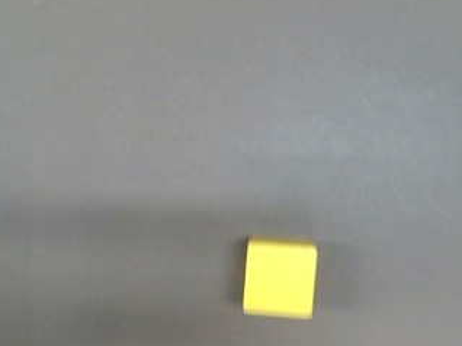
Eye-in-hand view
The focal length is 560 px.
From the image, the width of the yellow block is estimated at 5 cm.
